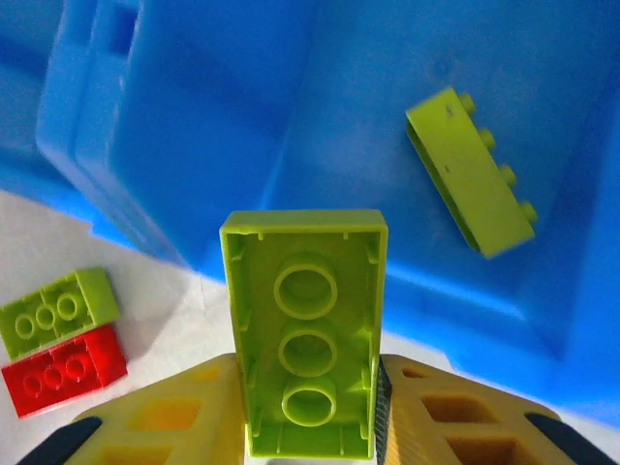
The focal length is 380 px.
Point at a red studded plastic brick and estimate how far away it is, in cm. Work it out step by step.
Position in the image: (78, 367)
Edges: (55, 347), (75, 396)
Apparent size = √((75 − 55)² + (396 − 347)²) = 53 px
Actual size ≈ 2.9 cm
Distance = focal length × actual size ÷ apparent size = 380 × 2.9 ÷ 53 = 20.8 cm
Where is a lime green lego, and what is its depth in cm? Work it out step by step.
Position in the image: (306, 268)
Edges: (234, 334), (380, 334)
Apparent size = 380 − 234 = 146 px
Actual size ≈ 3.0 cm
Distance = focal length × actual size ÷ apparent size = 380 × 3.0 ÷ 146 = 7.8 cm
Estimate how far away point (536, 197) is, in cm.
16.5
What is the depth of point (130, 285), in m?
0.219
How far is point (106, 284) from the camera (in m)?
0.215
